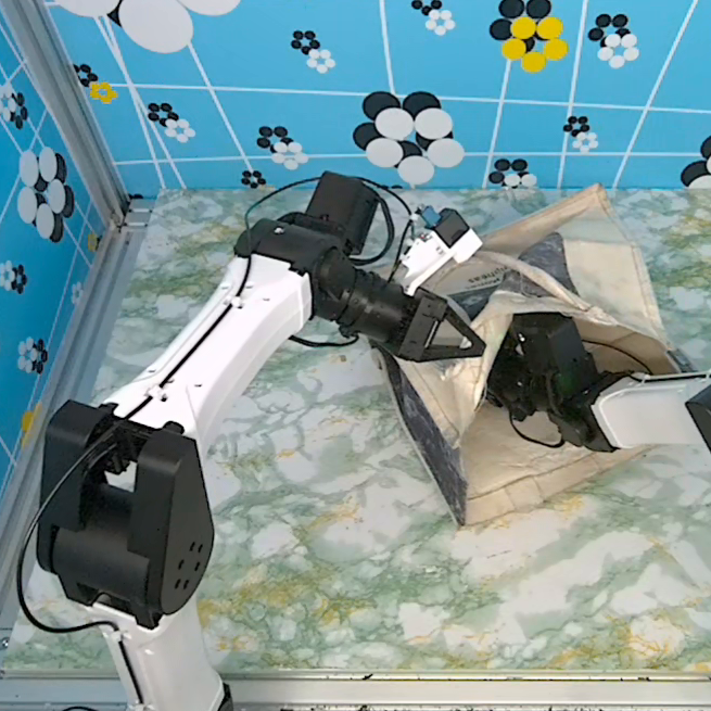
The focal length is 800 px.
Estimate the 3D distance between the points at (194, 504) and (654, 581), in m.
0.568
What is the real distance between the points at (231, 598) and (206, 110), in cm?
65.4
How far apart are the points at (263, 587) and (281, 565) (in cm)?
3.0
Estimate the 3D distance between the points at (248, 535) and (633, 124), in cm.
76.1
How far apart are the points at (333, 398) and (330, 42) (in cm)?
46.9
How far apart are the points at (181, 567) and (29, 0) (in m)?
0.778
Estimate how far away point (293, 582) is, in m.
0.872
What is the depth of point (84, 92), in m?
1.108
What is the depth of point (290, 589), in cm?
86.8
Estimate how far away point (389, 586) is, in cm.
87.1
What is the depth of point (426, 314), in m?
0.726
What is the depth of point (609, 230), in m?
0.986
